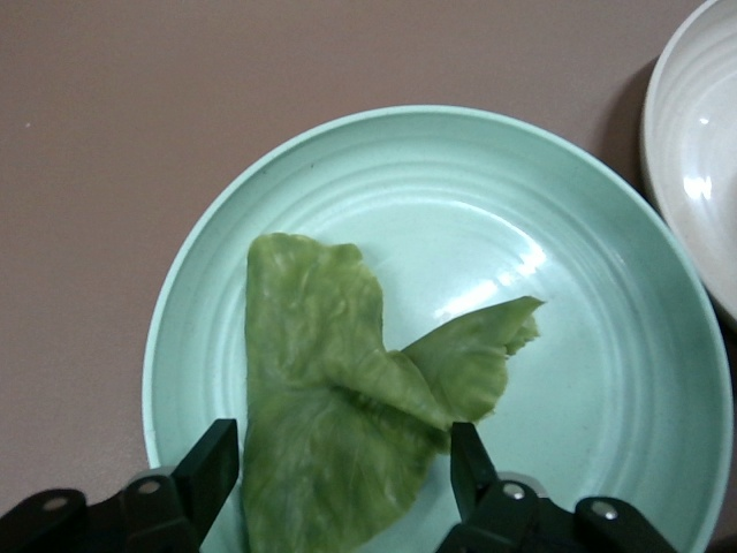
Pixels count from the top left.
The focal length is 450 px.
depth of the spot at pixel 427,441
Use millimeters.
That's 150 millimeters.
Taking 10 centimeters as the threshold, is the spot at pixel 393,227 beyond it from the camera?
yes
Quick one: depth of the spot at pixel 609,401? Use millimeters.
Estimated at 164 millimeters.
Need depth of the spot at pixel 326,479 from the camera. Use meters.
Somewhere near 0.147 meters.
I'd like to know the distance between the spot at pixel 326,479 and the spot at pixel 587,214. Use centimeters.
My estimate is 13.8 centimeters.
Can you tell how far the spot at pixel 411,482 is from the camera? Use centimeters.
It's 14.7 centimeters away.
